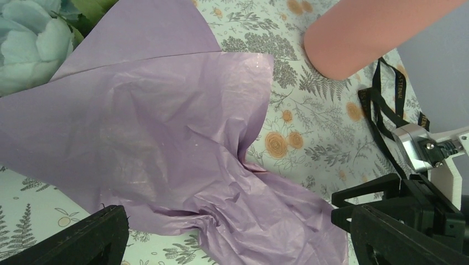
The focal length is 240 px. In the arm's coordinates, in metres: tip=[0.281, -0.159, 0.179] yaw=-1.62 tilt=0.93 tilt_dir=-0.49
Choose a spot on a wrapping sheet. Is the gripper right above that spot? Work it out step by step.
Wrapping sheet: at (134, 132)
Where the gripper would land: (164, 222)
Error right in the image ≈ -0.037 m
Error up in the image ≈ 0.061 m
Image right, in the arm's axes = (cos(yaw), sin(yaw)) = (cos(-1.62), sin(-1.62)) = (-0.049, -0.999)
Image up, in the arm's axes = (-sin(yaw), cos(yaw)) = (0.999, -0.049)
Move = error right × image right + error up × image up = -0.037 × (-0.049, -0.999) + 0.061 × (0.999, -0.049) = (0.063, 0.034) m
Goal = tip + move = (0.281, -0.159) + (0.063, 0.034) = (0.344, -0.125) m
Length of the move = √(0.063² + 0.034²) = 0.072 m
Lined up (within 0.02 m)? 0.072 ≥ 0.02, so no
